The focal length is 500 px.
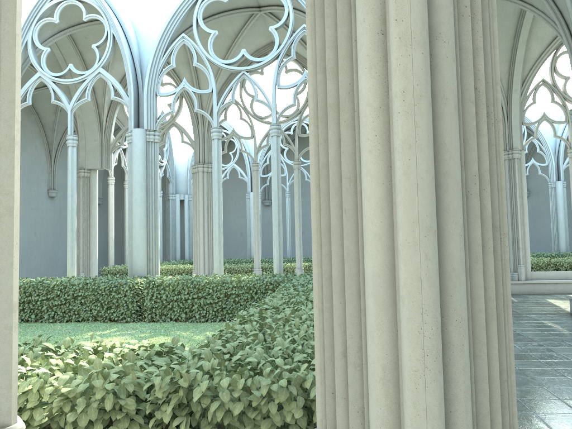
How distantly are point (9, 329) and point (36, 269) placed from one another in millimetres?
20027

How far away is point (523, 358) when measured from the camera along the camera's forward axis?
6230 mm

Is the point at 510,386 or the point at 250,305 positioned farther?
the point at 250,305

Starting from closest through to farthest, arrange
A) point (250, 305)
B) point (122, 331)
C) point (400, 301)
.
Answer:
point (400, 301) < point (122, 331) < point (250, 305)

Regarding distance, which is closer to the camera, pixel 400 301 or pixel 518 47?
pixel 400 301

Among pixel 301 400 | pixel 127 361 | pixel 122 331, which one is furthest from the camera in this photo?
pixel 122 331

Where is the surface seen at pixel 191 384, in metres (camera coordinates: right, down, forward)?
(-0.45, 0.81, 2.37)

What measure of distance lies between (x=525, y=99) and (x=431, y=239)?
1487 cm

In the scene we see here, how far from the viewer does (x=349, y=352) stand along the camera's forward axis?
1713 mm

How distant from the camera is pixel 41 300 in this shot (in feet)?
32.1

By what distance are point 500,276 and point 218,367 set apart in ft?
4.36

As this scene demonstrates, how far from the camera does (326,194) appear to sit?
1827 millimetres

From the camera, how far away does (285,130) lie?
25.2 m

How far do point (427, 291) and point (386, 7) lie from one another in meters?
0.95

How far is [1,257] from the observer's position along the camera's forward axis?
1.99 meters

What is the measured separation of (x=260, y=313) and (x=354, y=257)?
2547mm

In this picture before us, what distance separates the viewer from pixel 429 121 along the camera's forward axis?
155cm

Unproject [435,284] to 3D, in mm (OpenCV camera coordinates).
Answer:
(458, 215, 1519)

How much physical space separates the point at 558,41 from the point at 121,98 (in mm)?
12960

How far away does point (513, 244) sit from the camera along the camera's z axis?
554 inches

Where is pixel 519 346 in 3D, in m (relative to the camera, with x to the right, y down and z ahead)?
(3.28, 1.86, 6.96)

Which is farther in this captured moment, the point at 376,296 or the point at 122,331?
the point at 122,331

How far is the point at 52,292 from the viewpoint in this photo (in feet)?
32.6
